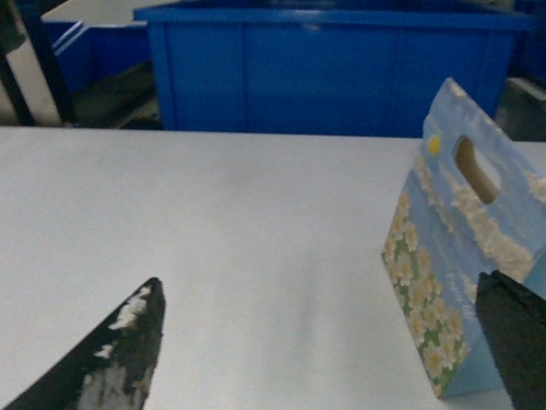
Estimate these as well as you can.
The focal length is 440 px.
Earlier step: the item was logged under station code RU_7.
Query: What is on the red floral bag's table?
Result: The floral bag is blue, not red; nothing else is clearly on the table.
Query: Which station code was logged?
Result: RU_7
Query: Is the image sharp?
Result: No, it's somewhat blurry.
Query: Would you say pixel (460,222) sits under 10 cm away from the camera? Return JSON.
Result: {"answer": false}
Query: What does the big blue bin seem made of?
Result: Plastic, it seems.
